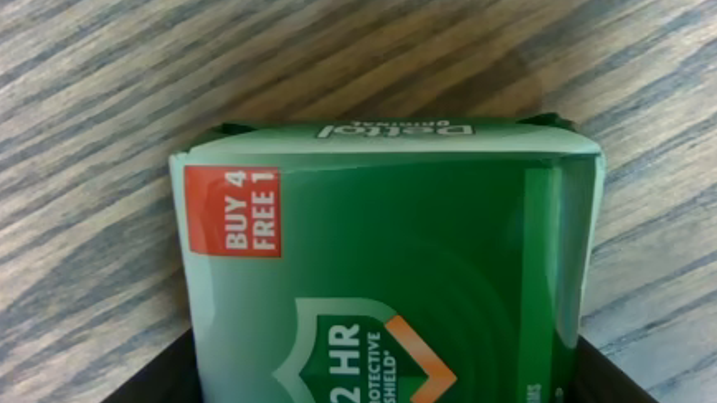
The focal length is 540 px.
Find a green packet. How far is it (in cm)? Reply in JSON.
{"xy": [389, 235], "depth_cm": 6.4}
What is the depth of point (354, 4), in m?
0.088
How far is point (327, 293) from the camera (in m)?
0.066
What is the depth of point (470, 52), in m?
0.089
